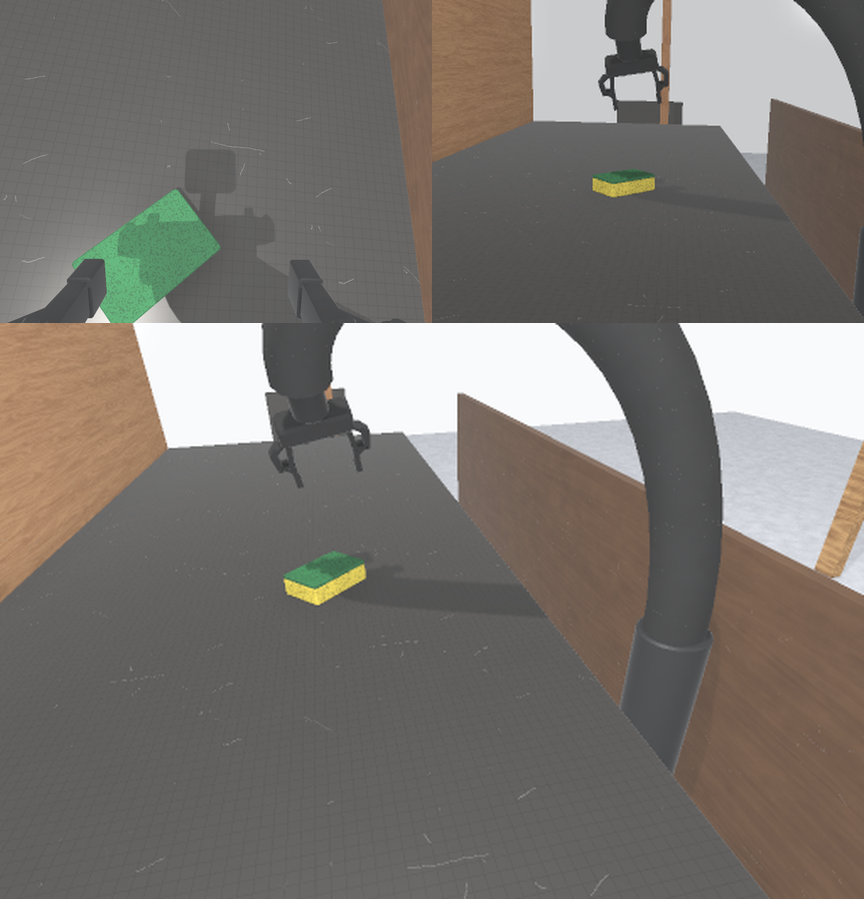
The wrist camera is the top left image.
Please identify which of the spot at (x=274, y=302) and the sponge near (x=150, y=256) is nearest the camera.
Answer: sponge near (x=150, y=256)
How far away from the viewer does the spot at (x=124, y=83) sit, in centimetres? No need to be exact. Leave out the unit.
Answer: 33
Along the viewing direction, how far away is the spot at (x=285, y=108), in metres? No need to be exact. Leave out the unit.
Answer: 0.36
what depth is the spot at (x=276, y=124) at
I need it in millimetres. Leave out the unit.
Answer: 353
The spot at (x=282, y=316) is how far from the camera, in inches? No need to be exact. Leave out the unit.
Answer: 11
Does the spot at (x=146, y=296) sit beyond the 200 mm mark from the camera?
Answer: yes
